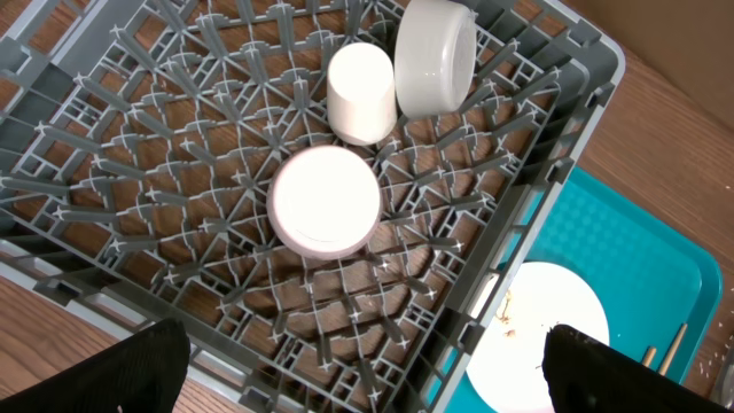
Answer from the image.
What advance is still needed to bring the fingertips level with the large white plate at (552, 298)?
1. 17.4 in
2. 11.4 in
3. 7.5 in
2
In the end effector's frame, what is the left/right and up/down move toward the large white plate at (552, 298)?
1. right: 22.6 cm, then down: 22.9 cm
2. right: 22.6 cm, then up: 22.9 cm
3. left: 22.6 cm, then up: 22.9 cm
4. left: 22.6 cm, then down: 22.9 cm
1
